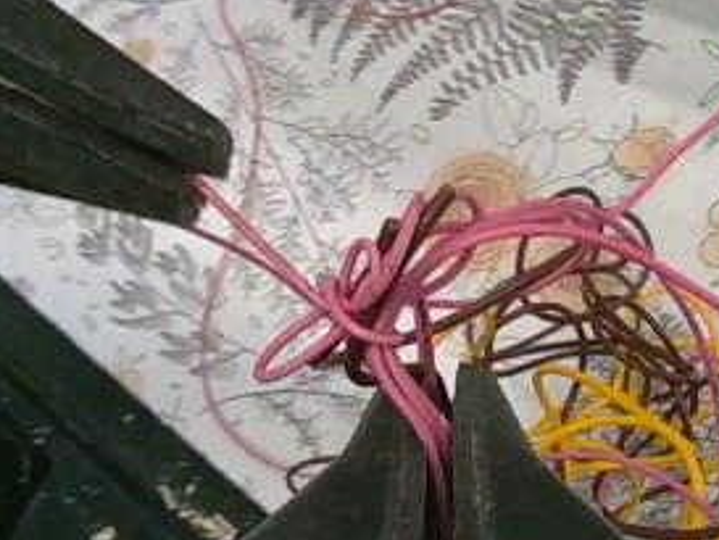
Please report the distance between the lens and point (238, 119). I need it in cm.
38.6
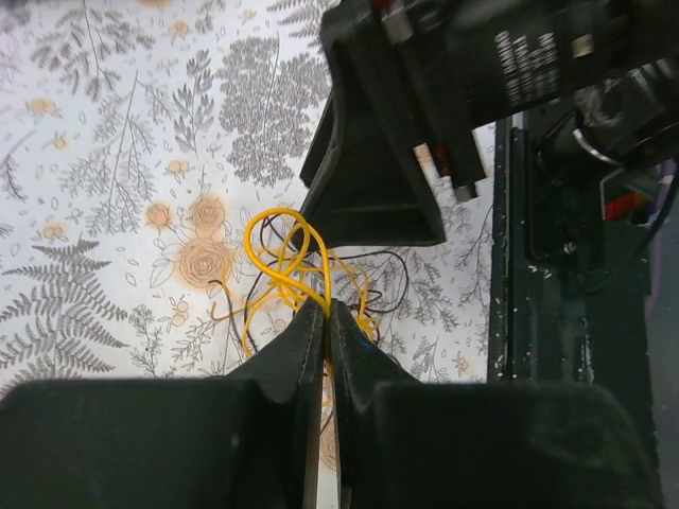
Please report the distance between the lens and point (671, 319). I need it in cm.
35.8
